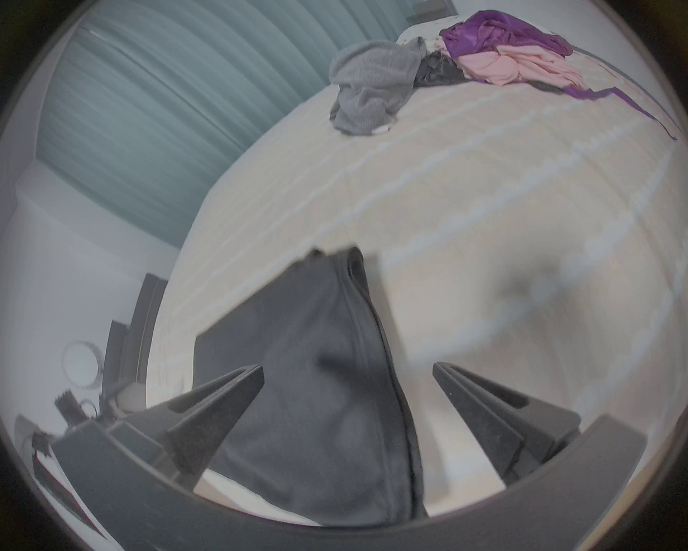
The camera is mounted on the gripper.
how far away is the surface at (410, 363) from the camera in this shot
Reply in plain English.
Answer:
Relative to the camera, the surface at (410, 363) sits at a depth of 0.109 m.
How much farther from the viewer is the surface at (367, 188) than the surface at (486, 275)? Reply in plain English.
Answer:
Relative to the surface at (486, 275), the surface at (367, 188) is further back by 0.088 m.
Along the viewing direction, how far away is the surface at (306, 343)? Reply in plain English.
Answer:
The picture puts the surface at (306, 343) at a depth of 0.137 m.
